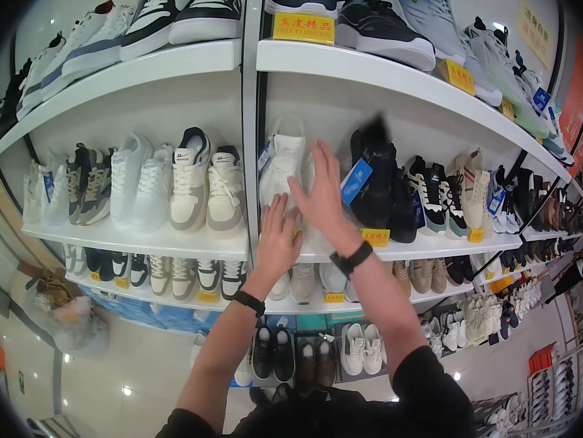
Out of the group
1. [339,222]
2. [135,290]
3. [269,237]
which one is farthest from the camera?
[135,290]

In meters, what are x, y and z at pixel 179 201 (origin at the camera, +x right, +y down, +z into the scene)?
(-0.257, -0.039, 0.464)

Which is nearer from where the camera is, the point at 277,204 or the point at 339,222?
the point at 339,222

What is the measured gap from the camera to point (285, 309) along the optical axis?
81.5 centimetres

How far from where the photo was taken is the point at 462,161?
58.5 centimetres

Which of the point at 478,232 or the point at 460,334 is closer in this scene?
the point at 478,232

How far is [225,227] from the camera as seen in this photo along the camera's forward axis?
477mm

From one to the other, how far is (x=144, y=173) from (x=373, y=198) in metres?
0.578

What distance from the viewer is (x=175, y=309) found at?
900mm

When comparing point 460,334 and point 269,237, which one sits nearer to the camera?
point 269,237

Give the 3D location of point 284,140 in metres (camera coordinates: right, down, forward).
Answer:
(-0.013, -0.153, 0.416)

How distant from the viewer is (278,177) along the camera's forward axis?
0.466 m

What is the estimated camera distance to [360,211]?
0.506m

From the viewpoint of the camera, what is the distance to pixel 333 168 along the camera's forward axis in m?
0.380

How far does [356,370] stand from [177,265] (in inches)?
35.48

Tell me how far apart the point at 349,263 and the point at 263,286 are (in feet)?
0.574

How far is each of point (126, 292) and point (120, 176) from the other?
1.951ft

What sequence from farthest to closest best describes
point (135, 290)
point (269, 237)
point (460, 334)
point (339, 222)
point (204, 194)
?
point (460, 334) → point (135, 290) → point (204, 194) → point (269, 237) → point (339, 222)

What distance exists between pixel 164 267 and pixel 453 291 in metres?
1.261

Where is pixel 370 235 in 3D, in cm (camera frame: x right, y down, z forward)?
(18.6, 3.8, 50.5)

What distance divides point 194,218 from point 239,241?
0.392 ft

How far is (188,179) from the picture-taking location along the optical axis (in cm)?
45.6

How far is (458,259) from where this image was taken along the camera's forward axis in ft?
2.929
